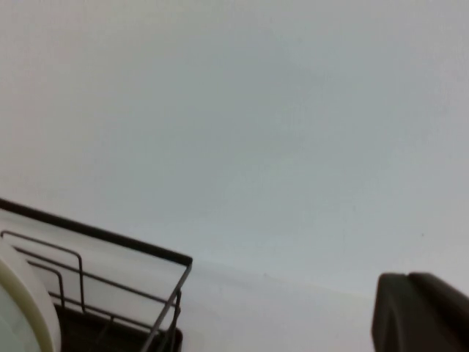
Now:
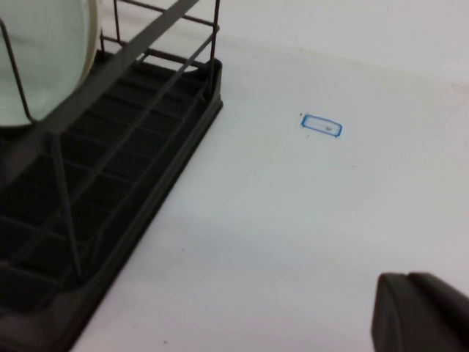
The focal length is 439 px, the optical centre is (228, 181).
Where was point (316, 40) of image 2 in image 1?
[279, 272]
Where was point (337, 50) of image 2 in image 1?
[299, 282]
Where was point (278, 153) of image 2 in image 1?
out of view
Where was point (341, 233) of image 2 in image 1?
out of view
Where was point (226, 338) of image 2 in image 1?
out of view
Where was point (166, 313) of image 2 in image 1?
out of view
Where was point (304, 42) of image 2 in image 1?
[268, 273]
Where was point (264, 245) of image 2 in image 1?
out of view
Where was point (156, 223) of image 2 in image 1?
out of view
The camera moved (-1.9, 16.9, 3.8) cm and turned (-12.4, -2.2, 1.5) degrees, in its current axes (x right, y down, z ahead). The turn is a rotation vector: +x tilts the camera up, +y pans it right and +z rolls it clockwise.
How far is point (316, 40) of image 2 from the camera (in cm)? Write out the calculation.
Match in image 1: (279, 272)
Lens distortion: small
Without the rotation = (279, 272) rotated by (12.4, 2.2, -1.5) degrees = (296, 174)
Parallax in y = 174 − 40 = 134 px
Pixels from centre = 174 − 181 = -7 px
Depth = (focal length × move down − pixels from centre × move ahead) ÷ parallax = (439 × 16.9 − (-7) × 3.8) ÷ 134 = (7419.1 − (-26.6)) ÷ 134 = 7445.7 ÷ 134 = 55.6 cm
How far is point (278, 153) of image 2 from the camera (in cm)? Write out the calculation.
Match in image 1: out of view, so can't triangulate
Estimated depth ≈ 41.0 cm
